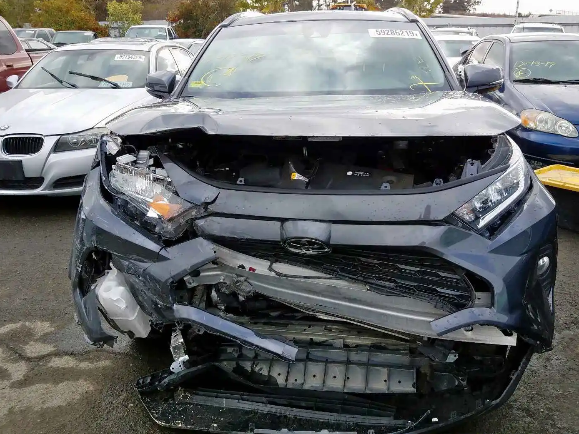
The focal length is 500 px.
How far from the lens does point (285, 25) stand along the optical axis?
366cm

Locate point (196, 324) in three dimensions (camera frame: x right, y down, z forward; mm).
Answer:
(-337, 392, 1849)

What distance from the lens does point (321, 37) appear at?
3488mm

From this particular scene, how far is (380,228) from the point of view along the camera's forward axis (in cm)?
180

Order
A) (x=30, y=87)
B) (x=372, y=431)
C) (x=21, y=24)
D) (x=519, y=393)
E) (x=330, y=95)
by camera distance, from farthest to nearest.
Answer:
(x=21, y=24) → (x=30, y=87) → (x=330, y=95) → (x=519, y=393) → (x=372, y=431)

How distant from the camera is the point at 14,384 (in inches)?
102

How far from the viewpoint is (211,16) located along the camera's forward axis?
3254 centimetres

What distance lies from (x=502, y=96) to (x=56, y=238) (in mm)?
5022

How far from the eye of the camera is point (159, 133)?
82.8 inches

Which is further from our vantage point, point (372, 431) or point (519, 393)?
point (519, 393)

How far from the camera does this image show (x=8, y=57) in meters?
8.18

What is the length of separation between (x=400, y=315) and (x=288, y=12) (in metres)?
2.90

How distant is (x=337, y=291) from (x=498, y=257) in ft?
1.96

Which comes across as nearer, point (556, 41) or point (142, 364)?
point (142, 364)

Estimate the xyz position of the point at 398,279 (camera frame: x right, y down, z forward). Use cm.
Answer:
(41, 23, 186)

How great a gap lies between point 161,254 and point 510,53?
615 centimetres

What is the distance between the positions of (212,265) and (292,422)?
2.19 ft

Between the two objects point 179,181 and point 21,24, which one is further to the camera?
point 21,24

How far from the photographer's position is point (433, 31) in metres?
15.3

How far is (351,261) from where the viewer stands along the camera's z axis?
188cm

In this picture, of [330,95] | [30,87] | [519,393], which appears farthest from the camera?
[30,87]

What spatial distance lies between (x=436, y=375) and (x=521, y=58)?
5735 millimetres

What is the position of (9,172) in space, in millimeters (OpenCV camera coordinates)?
(-2617, -414, 4808)
